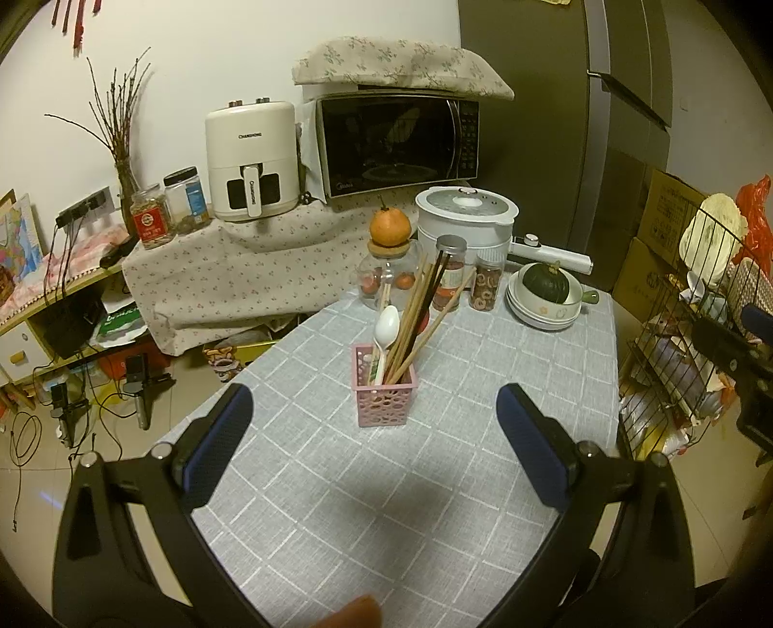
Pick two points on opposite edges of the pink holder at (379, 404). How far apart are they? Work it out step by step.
Real size ≈ 7.6 cm
Edges: (352, 385), (417, 385)
Size in the image = 417 - 352 = 65 px
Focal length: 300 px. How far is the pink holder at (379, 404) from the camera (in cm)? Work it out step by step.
Distance from the camera = focal length · real size / size in the image = 300 · 7.6 / 65 = 35.1 cm
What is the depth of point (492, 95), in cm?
60.3
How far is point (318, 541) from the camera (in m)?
0.27
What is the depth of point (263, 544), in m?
0.26
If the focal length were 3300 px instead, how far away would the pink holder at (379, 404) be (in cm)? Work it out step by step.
Distance from the camera = focal length · real size / size in the image = 3300 · 7.6 / 65 = 385.8 cm
